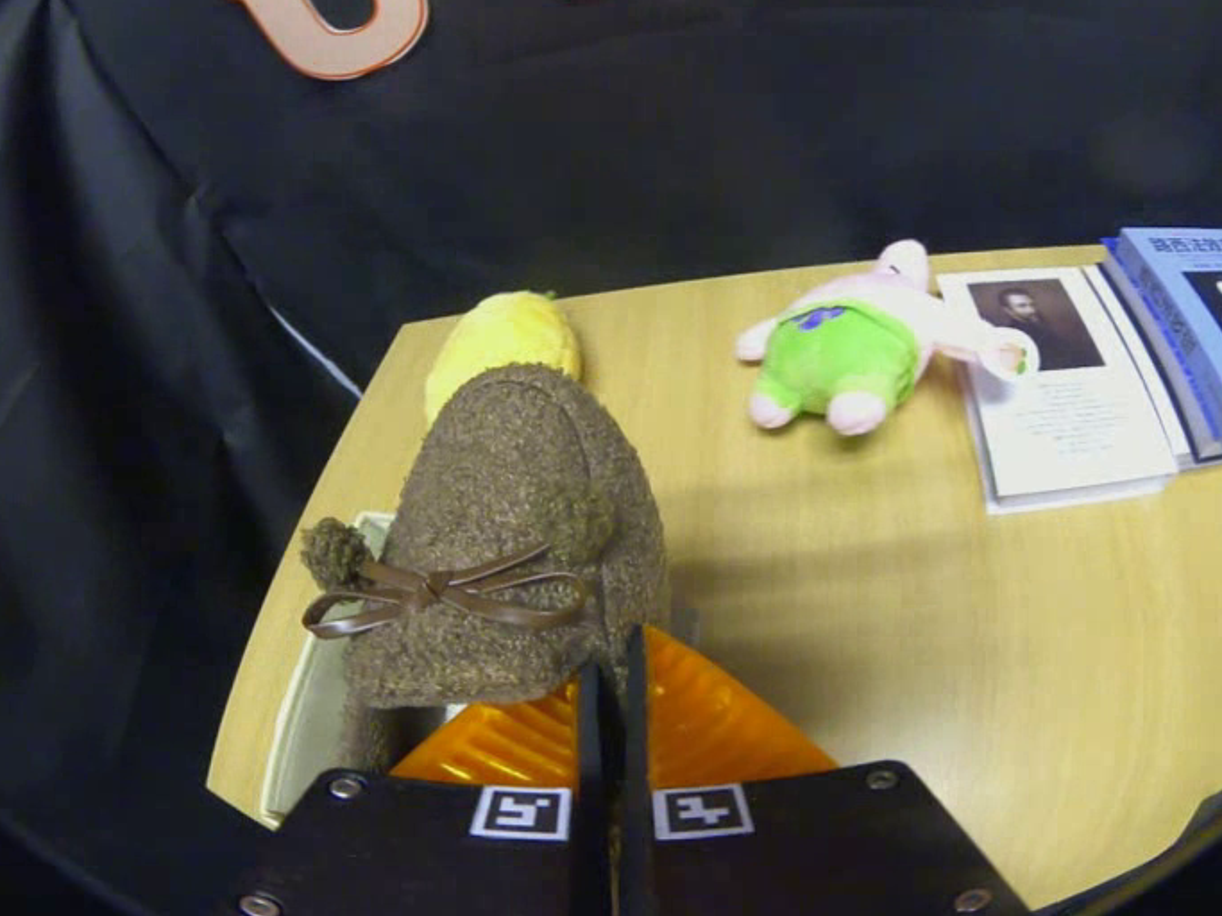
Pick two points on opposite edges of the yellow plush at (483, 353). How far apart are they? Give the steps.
Actual size ≈ 13.7 cm
Opposite edges: (430, 370), (572, 327)
Size in the image = √((572 − 430)² + (370 − 327)²) = 148 px
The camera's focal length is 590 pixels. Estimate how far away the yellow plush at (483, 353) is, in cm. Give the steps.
Distance from the camera = focal length × actual size ÷ size in the image = 590 × 13.7 ÷ 148 = 54.6 cm
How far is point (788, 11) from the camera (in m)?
0.428
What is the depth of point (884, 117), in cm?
49.1
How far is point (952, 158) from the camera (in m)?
0.502
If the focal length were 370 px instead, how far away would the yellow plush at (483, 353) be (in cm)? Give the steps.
Distance from the camera = focal length × actual size ÷ size in the image = 370 × 13.7 ÷ 148 = 34.2 cm
